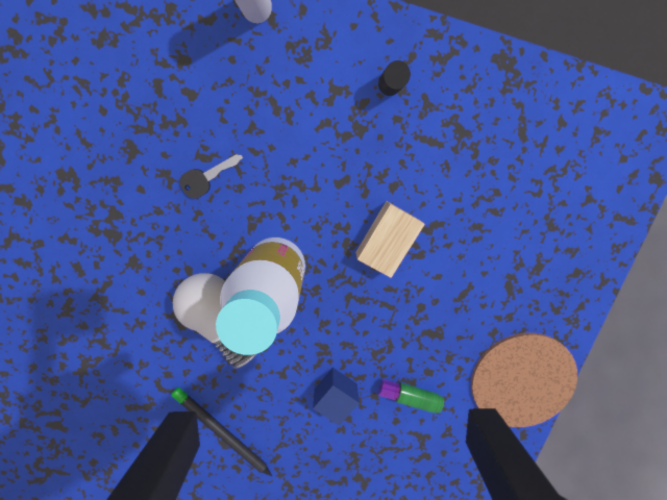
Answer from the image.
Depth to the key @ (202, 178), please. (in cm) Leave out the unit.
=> 26.9
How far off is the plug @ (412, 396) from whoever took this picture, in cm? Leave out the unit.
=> 30.3
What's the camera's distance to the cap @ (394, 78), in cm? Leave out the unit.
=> 23.1
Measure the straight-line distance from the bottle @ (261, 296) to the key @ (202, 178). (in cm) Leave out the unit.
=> 12.3
